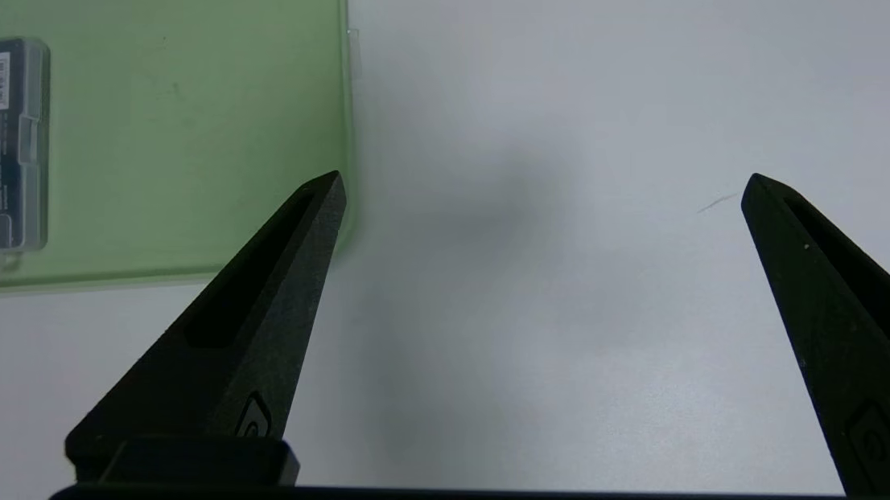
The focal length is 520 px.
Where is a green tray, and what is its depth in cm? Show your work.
Position in the image: (190, 26)
Edge pixels: (51, 106), (347, 89)
Size in the image = √((347 - 51)² + (106 - 89)²) = 296 px
Real size ≈ 18.2 cm
Depth = focal length × real size / size in the image = 520 × 18.2 / 296 = 32.0 cm
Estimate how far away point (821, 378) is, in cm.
8.8
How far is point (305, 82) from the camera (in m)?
0.304
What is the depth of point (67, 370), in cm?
29.6
